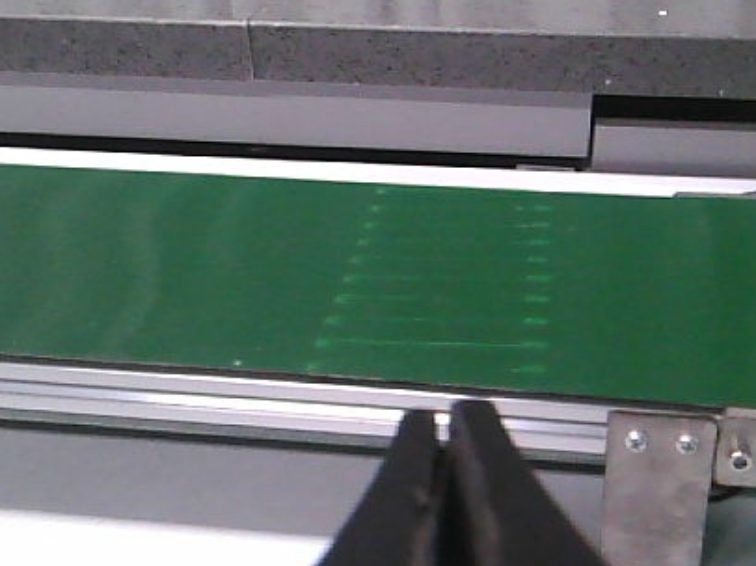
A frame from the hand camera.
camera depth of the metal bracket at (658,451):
12 inches.
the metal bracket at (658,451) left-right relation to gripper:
Right.
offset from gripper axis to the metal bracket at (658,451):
3 inches to the right, then 4 inches down.
